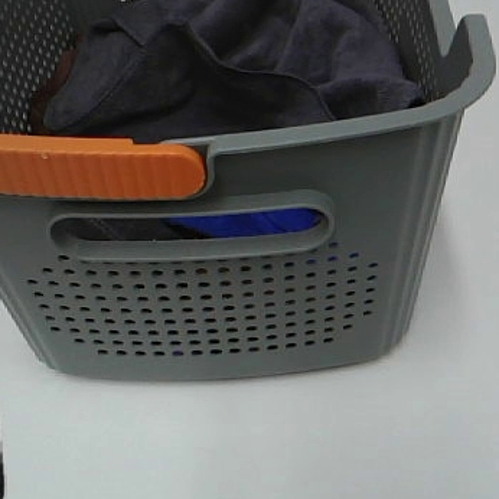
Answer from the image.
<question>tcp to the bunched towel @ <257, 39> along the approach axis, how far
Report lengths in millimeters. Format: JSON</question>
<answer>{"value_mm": 432}</answer>
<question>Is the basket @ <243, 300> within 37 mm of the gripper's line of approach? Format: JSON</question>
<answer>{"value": false}</answer>
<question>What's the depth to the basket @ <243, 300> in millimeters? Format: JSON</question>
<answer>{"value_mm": 351}</answer>
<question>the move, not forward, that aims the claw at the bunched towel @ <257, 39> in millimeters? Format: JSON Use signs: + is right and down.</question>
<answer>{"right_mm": -12, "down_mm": -35}</answer>
